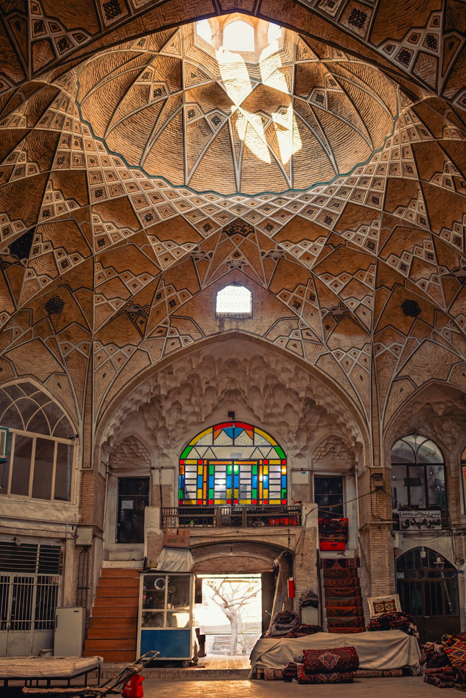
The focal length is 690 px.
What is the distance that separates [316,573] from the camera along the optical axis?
17.6 metres

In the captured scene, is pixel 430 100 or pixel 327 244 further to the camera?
pixel 327 244

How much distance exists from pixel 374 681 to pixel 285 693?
2292 mm

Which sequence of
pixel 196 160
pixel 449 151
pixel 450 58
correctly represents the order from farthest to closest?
pixel 196 160, pixel 449 151, pixel 450 58

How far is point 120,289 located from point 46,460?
4.82 meters

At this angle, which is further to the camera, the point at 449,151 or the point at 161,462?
the point at 161,462

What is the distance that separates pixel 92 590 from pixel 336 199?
1154 centimetres

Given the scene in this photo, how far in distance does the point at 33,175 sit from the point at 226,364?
308 inches

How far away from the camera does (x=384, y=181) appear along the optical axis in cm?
1587

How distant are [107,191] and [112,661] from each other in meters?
10.8

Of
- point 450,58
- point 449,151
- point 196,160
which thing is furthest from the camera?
point 196,160

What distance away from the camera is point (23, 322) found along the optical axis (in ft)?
56.9

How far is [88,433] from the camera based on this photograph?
18156 mm

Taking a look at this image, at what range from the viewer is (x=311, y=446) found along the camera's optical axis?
20.4 meters

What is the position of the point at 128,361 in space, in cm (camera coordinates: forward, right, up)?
(1861, -281, -35)

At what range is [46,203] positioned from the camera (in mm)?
15469

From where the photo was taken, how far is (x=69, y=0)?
1016cm

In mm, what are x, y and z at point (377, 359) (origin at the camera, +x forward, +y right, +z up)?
(18578, 3891, -283)

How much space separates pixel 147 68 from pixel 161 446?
10.4 metres

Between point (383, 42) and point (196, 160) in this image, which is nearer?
point (383, 42)

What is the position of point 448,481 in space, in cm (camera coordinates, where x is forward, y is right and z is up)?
(1970, 615, -379)

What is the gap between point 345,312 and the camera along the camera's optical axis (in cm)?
1842

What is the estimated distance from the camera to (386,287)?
58.5 feet
